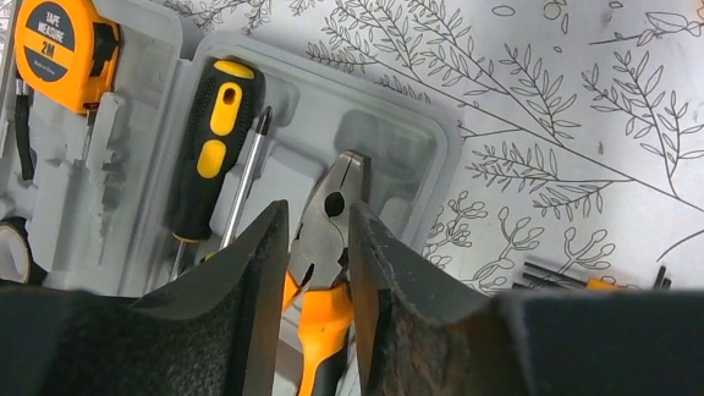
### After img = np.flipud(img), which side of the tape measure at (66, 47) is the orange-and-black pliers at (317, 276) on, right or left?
right

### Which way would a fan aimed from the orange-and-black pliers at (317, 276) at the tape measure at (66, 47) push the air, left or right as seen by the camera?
left

